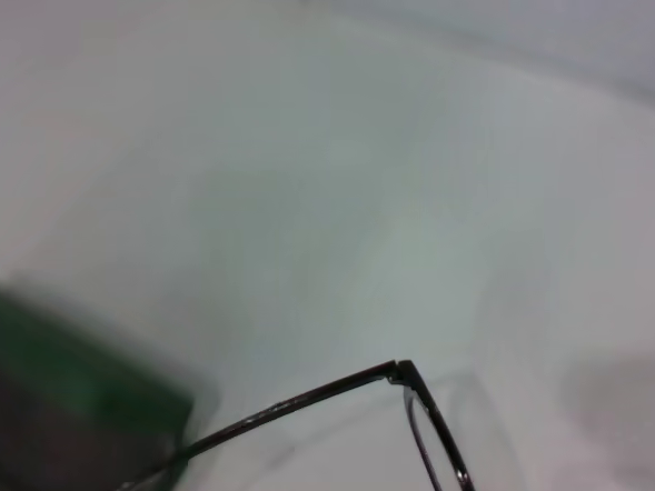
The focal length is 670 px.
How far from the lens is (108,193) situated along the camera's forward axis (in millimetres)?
442

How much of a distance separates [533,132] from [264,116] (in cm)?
17.0

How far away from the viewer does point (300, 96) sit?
442mm

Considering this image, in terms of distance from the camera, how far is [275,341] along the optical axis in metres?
0.356

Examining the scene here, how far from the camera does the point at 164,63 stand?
1.616 ft

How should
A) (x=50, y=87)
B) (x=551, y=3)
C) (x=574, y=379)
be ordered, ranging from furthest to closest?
1. (x=50, y=87)
2. (x=551, y=3)
3. (x=574, y=379)

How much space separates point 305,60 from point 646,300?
0.869 ft

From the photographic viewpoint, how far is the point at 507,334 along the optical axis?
324 mm

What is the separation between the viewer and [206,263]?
1.293 feet

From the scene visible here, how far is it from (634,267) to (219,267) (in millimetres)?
220

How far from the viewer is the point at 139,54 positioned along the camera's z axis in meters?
0.505

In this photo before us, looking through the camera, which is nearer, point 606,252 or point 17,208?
point 606,252

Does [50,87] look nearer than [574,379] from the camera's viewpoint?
No

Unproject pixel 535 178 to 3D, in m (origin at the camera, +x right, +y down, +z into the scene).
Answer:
(0.113, -0.036, 0.365)

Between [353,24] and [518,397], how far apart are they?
0.912 ft

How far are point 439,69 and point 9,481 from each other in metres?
0.333

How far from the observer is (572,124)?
377mm

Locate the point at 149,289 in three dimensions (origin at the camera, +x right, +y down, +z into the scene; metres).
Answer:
(-0.104, 0.026, 0.395)

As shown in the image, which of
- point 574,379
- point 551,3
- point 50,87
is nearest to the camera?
point 574,379

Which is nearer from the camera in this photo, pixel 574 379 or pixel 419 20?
pixel 574 379

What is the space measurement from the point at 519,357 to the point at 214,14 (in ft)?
1.117

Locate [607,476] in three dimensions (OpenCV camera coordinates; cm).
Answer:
(11.7, 9.6, 28.0)

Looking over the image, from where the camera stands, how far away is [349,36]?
458 mm
